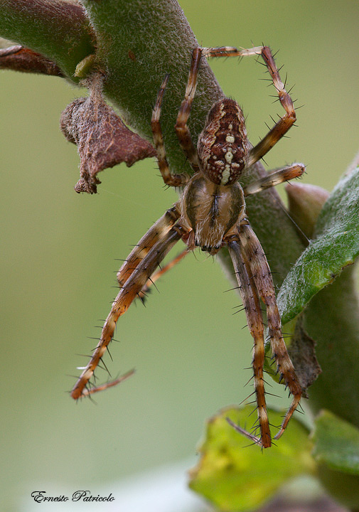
The spider seen at (x=213, y=225) — how long is it? Roughly is fine.
Answer:
3 cm
Tell me the distance between the camera and the green leaf seen at (x=247, y=463).
Options: 23 cm | 9 cm | 15 cm | 6 cm
Answer:
6 cm
